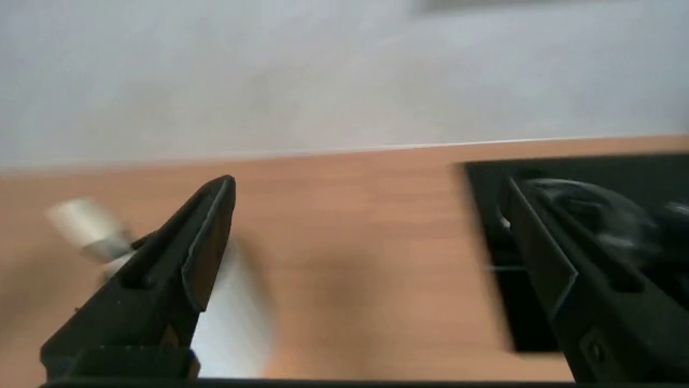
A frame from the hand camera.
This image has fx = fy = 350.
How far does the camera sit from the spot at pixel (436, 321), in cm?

52 centimeters

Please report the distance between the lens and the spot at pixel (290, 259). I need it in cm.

65 centimeters

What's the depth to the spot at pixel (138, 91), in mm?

753 millimeters

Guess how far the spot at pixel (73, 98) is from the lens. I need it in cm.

77 centimeters

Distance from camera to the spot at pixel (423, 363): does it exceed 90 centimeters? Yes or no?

no

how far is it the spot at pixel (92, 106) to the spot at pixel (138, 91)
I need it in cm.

13 centimeters

